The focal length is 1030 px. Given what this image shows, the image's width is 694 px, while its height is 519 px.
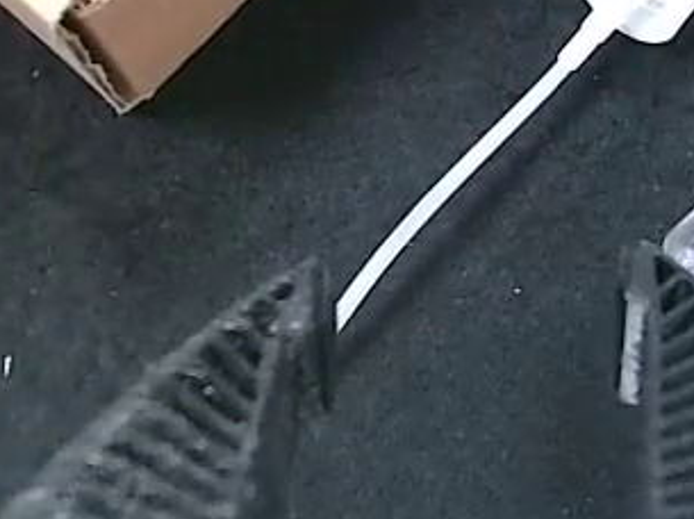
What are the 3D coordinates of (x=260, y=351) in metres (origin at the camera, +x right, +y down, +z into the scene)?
(-0.010, 0.010, 0.118)

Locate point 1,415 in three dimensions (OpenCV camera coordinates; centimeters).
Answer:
(-6.0, 2.7, 19.1)

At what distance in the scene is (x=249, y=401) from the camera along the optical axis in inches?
4.34

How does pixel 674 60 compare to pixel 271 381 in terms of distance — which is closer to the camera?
pixel 271 381

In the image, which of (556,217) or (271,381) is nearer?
(271,381)

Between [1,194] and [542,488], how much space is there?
0.112 meters

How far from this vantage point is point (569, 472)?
0.611 feet

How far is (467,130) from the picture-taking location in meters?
0.194

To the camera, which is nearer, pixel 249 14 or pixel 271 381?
pixel 271 381

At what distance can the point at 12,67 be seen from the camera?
0.199 meters

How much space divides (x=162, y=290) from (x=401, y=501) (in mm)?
57

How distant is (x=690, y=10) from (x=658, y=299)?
0.083 meters

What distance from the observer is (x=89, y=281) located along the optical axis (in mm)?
193

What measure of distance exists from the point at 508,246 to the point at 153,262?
65mm

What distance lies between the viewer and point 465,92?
0.195 metres

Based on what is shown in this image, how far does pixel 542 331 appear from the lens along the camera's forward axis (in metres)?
0.189

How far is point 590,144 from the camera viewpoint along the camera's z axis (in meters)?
0.193

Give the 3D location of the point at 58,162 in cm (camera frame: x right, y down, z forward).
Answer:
(-5.3, -1.8, 19.6)

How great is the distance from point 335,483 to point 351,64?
77 millimetres

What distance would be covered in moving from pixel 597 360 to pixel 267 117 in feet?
0.251

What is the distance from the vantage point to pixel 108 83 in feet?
0.587
